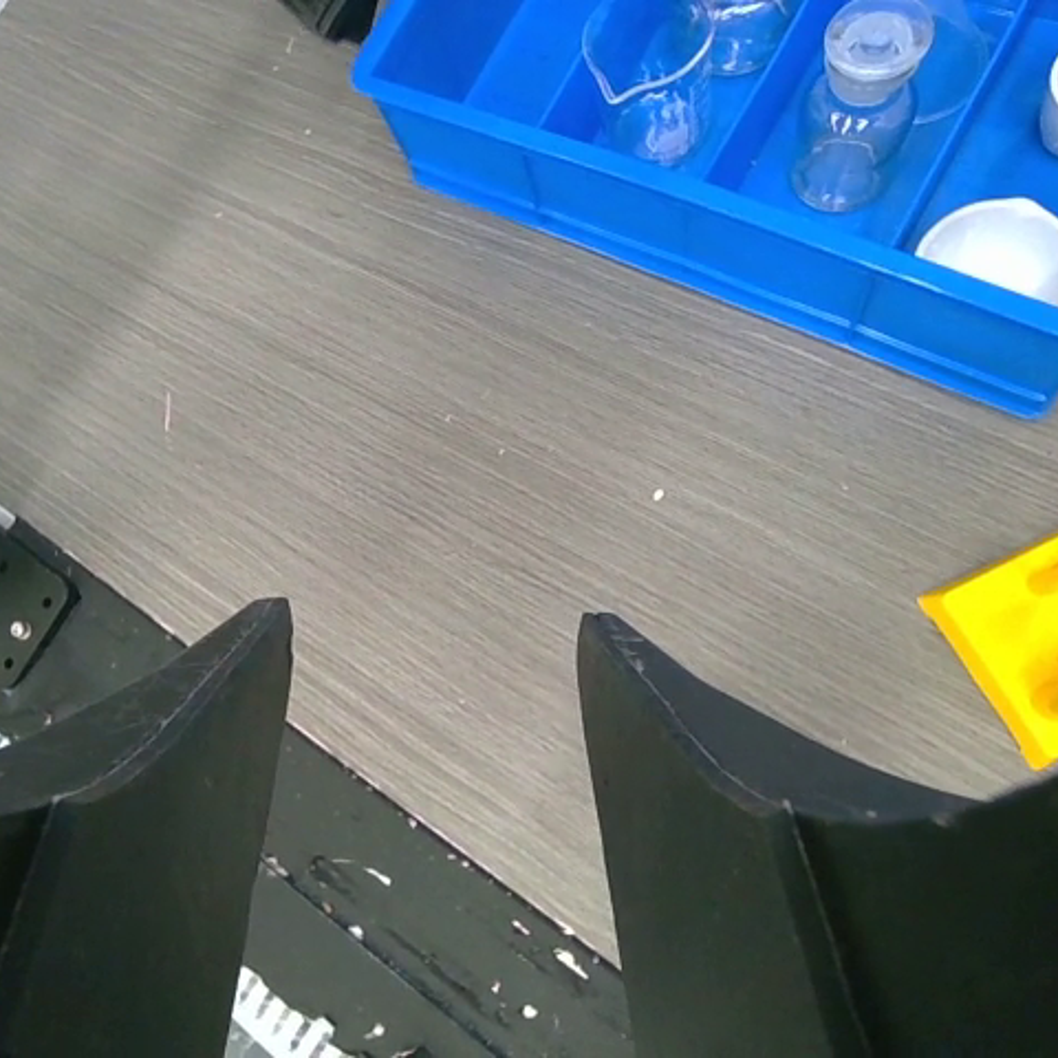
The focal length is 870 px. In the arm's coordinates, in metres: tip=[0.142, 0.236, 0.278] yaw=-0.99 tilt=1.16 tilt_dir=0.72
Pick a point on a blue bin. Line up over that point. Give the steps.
Blue bin: at (887, 307)
Spot straight below the gripper: (615, 713)
Error right in the image ≈ 0.123 m
Error up in the image ≈ 0.158 m
Image right, in the arm's axes = (cos(yaw), sin(yaw)) = (cos(-0.99), sin(-0.99)) = (0.549, -0.836)
Image up, in the arm's axes = (-sin(yaw), cos(yaw)) = (0.836, 0.549)
Move = error right × image right + error up × image up = 0.123 × (0.549, -0.836) + 0.158 × (0.836, 0.549) = (0.200, -0.016) m
Target = tip + move = (0.142, 0.236) + (0.200, -0.016) = (0.342, 0.220) m
Length of the move = √(0.200² + (-0.016)²) = 0.201 m
Lined up before the move (within 0.02 m)? 0.201 ≥ 0.02, so no
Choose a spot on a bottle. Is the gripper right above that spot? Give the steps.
Bottle: at (862, 109)
Spot straight below the gripper: (615, 713)
Error right in the image ≈ 0.119 m
Error up in the image ≈ 0.235 m
Image right, in the arm's axes = (cos(yaw), sin(yaw)) = (cos(-0.99), sin(-0.99)) = (0.549, -0.836)
Image up, in the arm's axes = (-sin(yaw), cos(yaw)) = (0.836, 0.549)
Move = error right × image right + error up × image up = 0.119 × (0.549, -0.836) + 0.235 × (0.836, 0.549) = (0.262, 0.030) m
Target = tip + move = (0.142, 0.236) + (0.262, 0.030) = (0.404, 0.266) m
Length of the move = √(0.262² + 0.030²) = 0.264 m
Lined up (within 0.02 m)? 0.264 ≥ 0.02, so no
